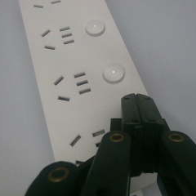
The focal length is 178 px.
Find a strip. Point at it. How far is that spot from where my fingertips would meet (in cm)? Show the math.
Where the fingertips would meet: at (130, 108), depth ≈ 11.2 cm
Strip: at (66, 61), depth ≈ 12.3 cm
Forward = object depth - fingertip depth = 12.3 - 11.2 = 1.1 cm
Right of the fingertips ≈ -4.4 cm
Down from the fingertips ≈ -3.2 cm
Distance = √(forward² + right² + down²) = √(1.1² + (-4.4)² + (-3.2)²) = 5.6 cm
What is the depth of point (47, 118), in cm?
10.8
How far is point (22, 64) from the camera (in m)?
0.157
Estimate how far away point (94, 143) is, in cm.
10.3
